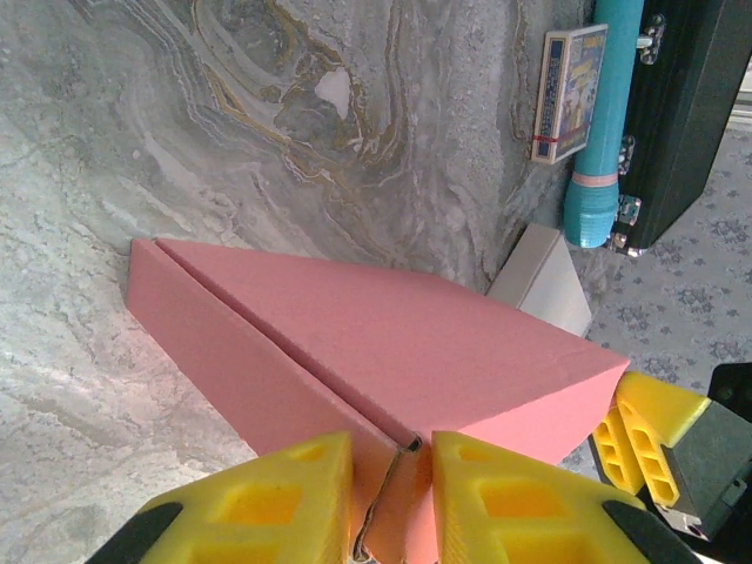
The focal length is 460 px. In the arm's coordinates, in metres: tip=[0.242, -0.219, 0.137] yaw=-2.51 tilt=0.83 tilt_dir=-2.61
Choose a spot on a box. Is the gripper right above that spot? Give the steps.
Box: pixel (303, 349)
Spot straight below the gripper: (358, 433)
Error right in the picture ≈ 0.006 m, ignoring height (the point only appears left of the landing spot because of the viewpoint)
Error up in the picture ≈ 0.005 m
Picture right, in the arm's axes = (cos(yaw), sin(yaw)) = (cos(-2.51), sin(-2.51)) = (-0.807, -0.590)
Picture up, in the arm's axes = (-sin(yaw), cos(yaw)) = (0.590, -0.807)
Move = error right × picture right + error up × picture up = 0.006 × (-0.807, -0.590) + 0.005 × (0.590, -0.807) = (-0.002, -0.008) m
New position = tip + move = (0.242, -0.219) + (-0.002, -0.008) = (0.240, -0.227) m
Length of the move = √((-0.002)² + (-0.008)²) = 0.008 m
Lined up (within 0.02 m)? 0.008 < 0.02, so yes
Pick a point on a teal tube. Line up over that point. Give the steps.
Teal tube: pixel (591, 200)
Spot straight below the gripper: (358, 433)
Error right in the picture ≈ 0.352 m
Error up in the picture ≈ -0.061 m, ignoring height (the point only appears above the landing spot because of the viewpoint)
Picture right, in the arm's axes = (cos(yaw), sin(yaw)) = (cos(-2.51), sin(-2.51)) = (-0.807, -0.590)
Picture up, in the arm's axes = (-sin(yaw), cos(yaw)) = (0.590, -0.807)
Move = error right × picture right + error up × picture up = 0.352 × (-0.807, -0.590) + (-0.061) × (0.590, -0.807) = (-0.320, -0.158) m
New position = tip + move = (0.242, -0.219) + (-0.320, -0.158) = (-0.078, -0.377) m
Length of the move = √((-0.320)² + (-0.158)²) = 0.357 m
Lined up before moving (within 0.02 m)? 0.357 ≥ 0.02, so no
